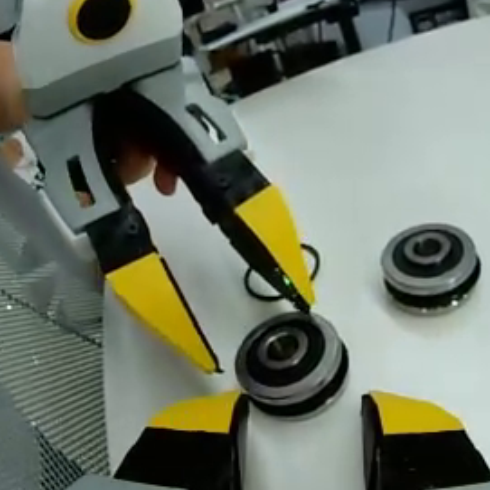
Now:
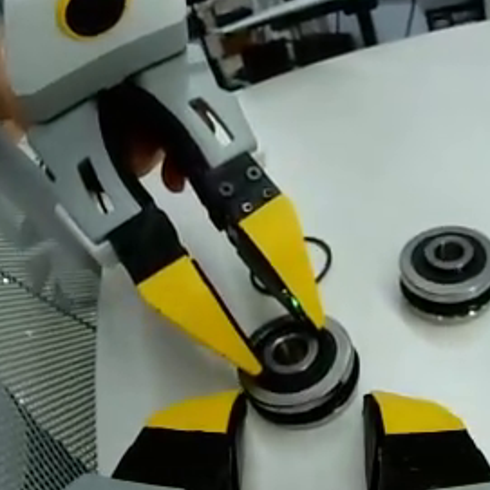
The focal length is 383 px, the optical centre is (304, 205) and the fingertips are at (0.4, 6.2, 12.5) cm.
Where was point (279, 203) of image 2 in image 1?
[272, 193]
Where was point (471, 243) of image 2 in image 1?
[448, 238]
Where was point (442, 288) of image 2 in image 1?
[422, 281]
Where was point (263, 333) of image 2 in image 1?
[258, 332]
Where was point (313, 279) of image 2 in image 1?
[308, 277]
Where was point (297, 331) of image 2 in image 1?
[289, 329]
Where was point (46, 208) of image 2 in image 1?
[47, 233]
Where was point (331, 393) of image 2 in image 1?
[322, 384]
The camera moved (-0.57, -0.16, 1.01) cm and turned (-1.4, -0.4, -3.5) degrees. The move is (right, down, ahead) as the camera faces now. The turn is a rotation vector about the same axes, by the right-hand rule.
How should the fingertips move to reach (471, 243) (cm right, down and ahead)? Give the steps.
Same point in image 1: (448, 238)
Lens distortion: too large to triangulate
Depth ≈ 14.8 cm
Right of the camera ≈ 6.9 cm
Down from the camera ≈ 1.6 cm
Offset = (right, down, depth) − fingertips = (6.9, 1.6, 14.8) − (0.4, 6.2, 12.5) = (6.5, -4.6, 2.3) cm
Between the fingers? no
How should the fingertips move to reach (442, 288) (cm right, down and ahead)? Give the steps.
Same point in image 1: (422, 281)
Lens distortion: too large to triangulate
Depth ≈ 13.4 cm
Right of the camera ≈ 5.1 cm
Down from the camera ≈ 3.1 cm
Offset = (right, down, depth) − fingertips = (5.1, 3.1, 13.4) − (0.4, 6.2, 12.5) = (4.7, -3.1, 0.9) cm
Between the fingers? no
